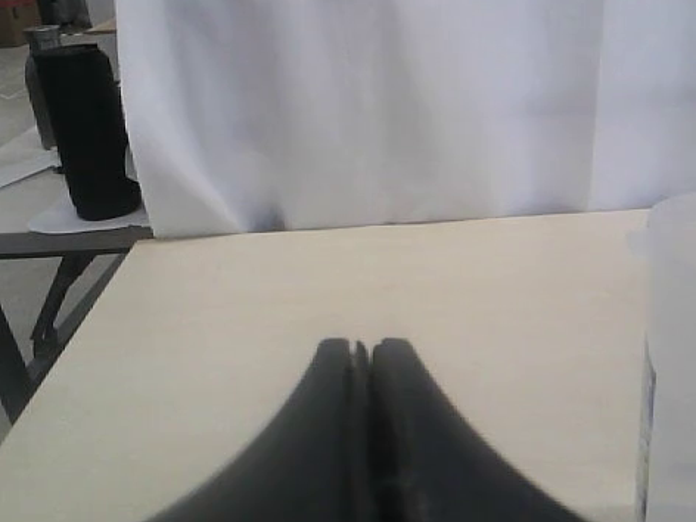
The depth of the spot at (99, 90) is 77.8 cm.
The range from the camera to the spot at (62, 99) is 77.9 cm.
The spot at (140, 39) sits 64.0 cm from the camera.
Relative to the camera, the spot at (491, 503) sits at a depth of 7.0 cm.
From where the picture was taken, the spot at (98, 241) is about 80.6 cm away.
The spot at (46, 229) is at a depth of 82.0 cm.
